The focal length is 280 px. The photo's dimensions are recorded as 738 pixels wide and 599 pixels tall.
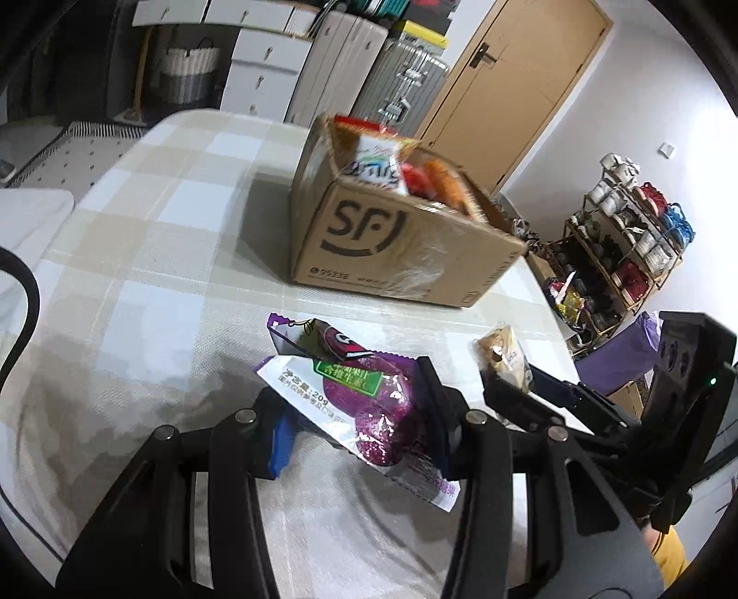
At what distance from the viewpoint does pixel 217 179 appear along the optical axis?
0.934ft

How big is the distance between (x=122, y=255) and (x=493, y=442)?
272mm

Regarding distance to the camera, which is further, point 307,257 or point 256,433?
point 307,257

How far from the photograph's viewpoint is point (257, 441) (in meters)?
0.068

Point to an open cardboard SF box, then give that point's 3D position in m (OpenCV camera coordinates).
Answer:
(392, 240), at (0.023, -0.038, 0.212)

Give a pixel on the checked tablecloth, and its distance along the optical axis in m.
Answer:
[152, 240], 0.197 m

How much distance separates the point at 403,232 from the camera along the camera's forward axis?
208 mm

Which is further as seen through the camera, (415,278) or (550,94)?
(550,94)

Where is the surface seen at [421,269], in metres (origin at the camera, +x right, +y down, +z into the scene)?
(0.051, -0.017, 0.243)

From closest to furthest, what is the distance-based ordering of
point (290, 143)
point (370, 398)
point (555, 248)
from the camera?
point (370, 398)
point (290, 143)
point (555, 248)

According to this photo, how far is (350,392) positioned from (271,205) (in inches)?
9.96

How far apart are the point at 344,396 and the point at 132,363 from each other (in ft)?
0.494

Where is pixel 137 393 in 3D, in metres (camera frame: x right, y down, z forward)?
(-0.140, 0.065, 0.125)

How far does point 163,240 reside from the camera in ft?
0.664

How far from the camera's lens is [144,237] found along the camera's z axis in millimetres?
193

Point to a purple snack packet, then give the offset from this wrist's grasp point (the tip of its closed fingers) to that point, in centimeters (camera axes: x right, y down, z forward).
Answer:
(365, 396), offset (0.1, 0.2, -3.8)

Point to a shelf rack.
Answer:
(623, 241)

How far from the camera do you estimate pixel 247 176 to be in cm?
30.9

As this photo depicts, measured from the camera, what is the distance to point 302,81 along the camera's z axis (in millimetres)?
1264

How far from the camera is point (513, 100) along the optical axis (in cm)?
205.3

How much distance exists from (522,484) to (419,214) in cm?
27.0
